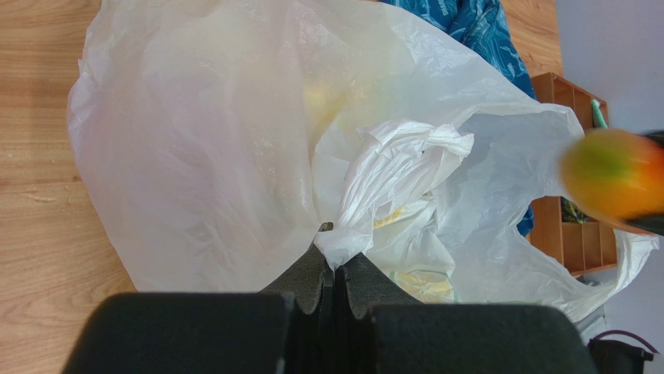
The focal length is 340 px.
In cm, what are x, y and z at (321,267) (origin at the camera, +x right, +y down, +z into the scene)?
(-0.4, 2.2, 9.6)

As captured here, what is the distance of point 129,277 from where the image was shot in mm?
244

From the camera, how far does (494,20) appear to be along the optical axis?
0.49 m

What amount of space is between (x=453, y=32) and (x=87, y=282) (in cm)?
47.5

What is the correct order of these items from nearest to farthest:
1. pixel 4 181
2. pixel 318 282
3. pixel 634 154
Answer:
pixel 318 282 → pixel 634 154 → pixel 4 181

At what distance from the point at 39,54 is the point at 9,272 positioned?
5.63 inches

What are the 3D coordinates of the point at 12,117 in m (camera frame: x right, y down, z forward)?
(-0.208, -0.046, 0.214)

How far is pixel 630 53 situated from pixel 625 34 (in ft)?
0.13

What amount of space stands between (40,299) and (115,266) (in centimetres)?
4.4

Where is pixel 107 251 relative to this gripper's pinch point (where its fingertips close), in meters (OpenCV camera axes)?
(-0.162, 0.024, 0.088)

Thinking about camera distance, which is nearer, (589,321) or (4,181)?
(4,181)

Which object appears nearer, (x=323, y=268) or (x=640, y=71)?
(x=323, y=268)

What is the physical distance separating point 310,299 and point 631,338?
36.67 inches

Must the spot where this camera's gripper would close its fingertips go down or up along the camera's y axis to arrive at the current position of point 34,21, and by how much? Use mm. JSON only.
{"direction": "up", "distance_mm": 132}

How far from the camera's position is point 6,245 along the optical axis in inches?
8.19

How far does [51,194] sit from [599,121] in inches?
32.35

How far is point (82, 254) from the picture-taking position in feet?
0.75

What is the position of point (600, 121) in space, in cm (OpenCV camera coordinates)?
(50.4, -13.1, 63.6)

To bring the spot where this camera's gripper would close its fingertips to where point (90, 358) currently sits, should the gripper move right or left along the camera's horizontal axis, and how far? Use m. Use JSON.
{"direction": "left", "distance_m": 0.021}

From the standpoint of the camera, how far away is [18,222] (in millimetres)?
212

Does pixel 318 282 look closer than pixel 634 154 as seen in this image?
Yes

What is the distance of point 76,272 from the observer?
0.741 feet

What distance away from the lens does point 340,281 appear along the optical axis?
0.09 metres

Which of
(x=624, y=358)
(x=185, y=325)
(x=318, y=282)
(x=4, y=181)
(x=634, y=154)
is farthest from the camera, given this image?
(x=624, y=358)

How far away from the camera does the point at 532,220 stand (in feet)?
1.74

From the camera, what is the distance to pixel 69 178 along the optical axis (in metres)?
0.23

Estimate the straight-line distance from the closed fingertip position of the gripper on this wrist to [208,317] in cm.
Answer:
11.8
